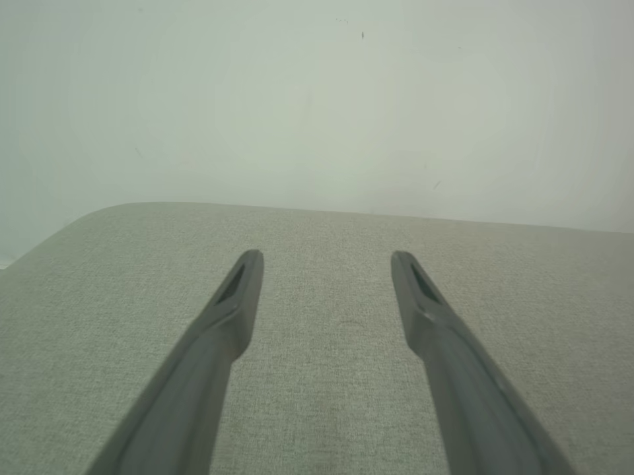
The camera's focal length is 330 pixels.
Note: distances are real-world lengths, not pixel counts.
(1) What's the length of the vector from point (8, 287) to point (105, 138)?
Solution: 387 mm
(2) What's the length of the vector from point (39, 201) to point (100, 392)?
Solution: 647 mm
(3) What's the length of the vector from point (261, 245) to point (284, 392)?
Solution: 184 mm
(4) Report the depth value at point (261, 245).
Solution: 366 mm
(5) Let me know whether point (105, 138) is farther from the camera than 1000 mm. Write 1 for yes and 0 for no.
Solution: 0
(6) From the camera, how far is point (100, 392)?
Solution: 209 mm
